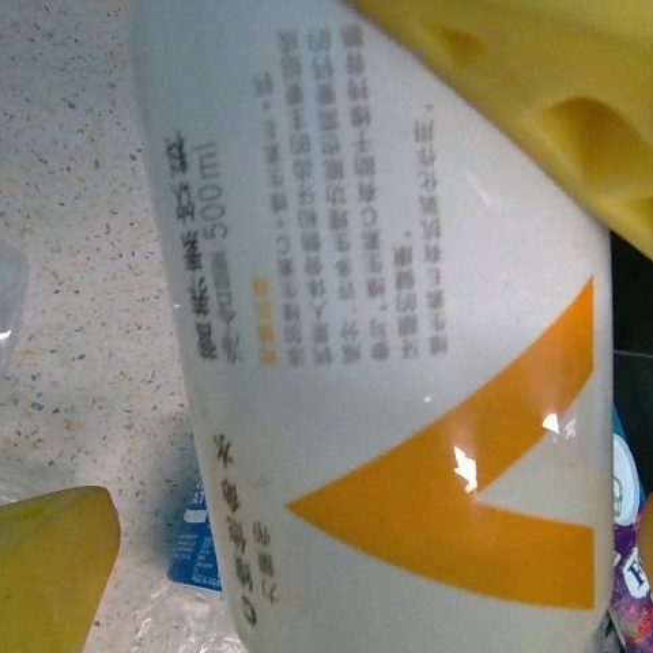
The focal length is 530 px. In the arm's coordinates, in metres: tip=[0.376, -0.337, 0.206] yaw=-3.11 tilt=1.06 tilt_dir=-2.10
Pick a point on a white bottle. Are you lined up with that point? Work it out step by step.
White bottle: pixel (391, 291)
Where the gripper would land if lowered straight down: (375, 520)
Offset right in the picture ≈ -0.033 m, after correcting for the viewing angle (in raw pixels, the point is right of the landing spot)
Offset up in the picture ≈ 0.021 m
Picture right, in the arm's axes = (cos(yaw), sin(yaw)) = (cos(-3.11), sin(-3.11)) = (-1.000, -0.032)
Picture up, in the arm's axes = (-sin(yaw), cos(yaw)) = (0.032, -1.000)
Move = offset right × picture right + offset up × picture up = -0.033 × (-1.000, -0.032) + 0.021 × (0.032, -1.000) = (0.034, -0.020) m
Target = tip + move = (0.376, -0.337) + (0.034, -0.020) = (0.410, -0.357) m
Distance to move = √(0.034² + (-0.020)²) = 0.039 m
Lined up (within 0.02 m)? 0.039 ≥ 0.02, so no
